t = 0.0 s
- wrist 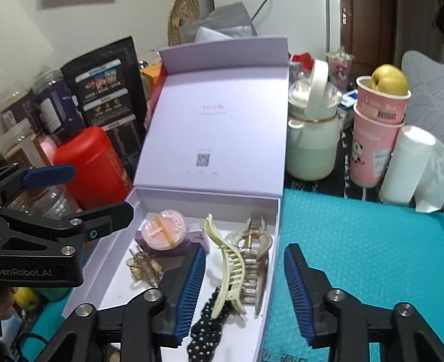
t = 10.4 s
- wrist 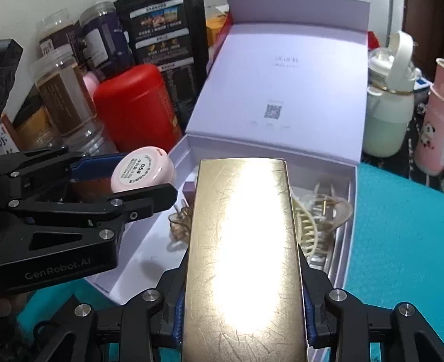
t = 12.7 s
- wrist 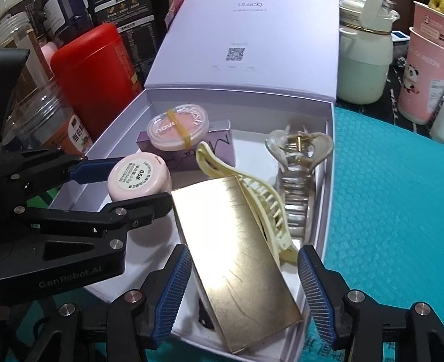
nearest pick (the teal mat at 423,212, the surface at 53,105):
teal mat at 423,212
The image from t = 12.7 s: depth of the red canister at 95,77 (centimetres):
24
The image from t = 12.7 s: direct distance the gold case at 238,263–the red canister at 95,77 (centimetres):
26
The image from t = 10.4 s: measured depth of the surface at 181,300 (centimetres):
8
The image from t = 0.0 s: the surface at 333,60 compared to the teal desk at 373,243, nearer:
teal desk at 373,243
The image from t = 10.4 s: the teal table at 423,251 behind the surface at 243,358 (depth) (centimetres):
13
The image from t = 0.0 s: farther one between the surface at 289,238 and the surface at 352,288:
surface at 289,238
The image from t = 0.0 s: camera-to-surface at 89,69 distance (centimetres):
33
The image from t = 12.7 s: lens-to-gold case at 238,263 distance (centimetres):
13
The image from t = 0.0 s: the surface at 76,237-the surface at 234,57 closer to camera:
surface at 76,237
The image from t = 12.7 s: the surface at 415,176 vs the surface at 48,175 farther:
surface at 415,176
